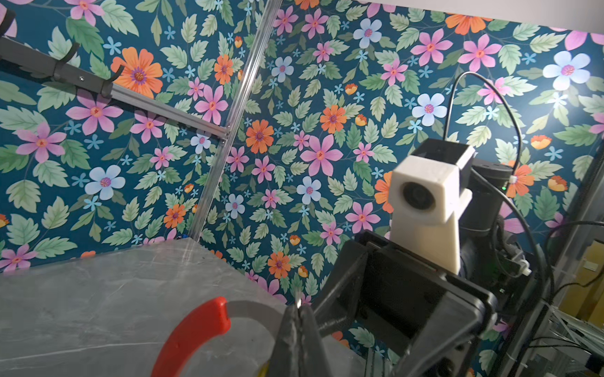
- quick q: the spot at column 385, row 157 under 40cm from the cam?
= No.
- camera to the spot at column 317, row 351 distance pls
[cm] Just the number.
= 7.0
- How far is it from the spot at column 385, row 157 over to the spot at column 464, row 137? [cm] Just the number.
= 20.7
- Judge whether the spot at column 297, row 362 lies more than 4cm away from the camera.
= Yes.
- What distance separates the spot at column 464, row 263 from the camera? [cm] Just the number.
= 21.0
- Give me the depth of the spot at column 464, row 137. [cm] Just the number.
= 63.7
